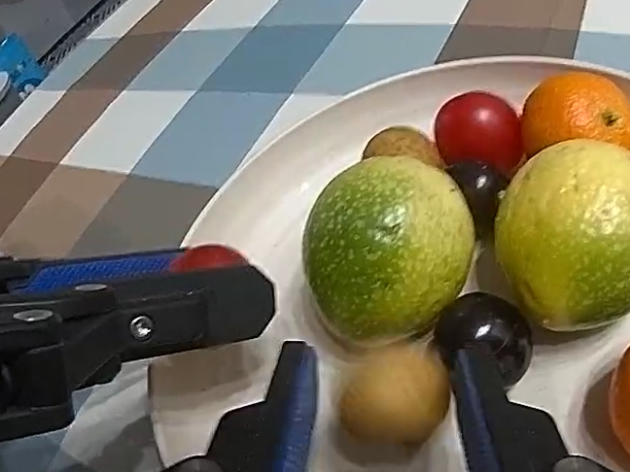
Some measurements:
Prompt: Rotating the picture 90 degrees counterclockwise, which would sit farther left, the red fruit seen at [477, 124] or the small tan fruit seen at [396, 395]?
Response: the red fruit

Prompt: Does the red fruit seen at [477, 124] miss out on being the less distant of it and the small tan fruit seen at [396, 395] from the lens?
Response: yes

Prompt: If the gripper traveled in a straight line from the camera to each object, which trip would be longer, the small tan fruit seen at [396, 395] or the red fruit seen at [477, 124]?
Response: the red fruit

